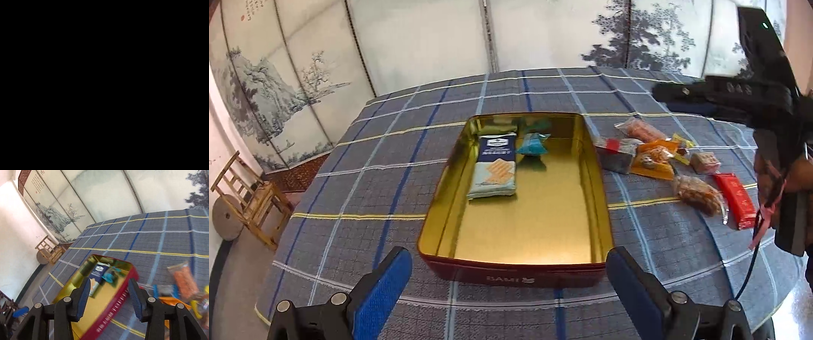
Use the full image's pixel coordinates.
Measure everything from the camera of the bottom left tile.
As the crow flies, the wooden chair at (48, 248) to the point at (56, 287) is 189.0 centimeters.
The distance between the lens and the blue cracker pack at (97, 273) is 31.6 centimeters.
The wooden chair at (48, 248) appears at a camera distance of 199.3 centimeters.
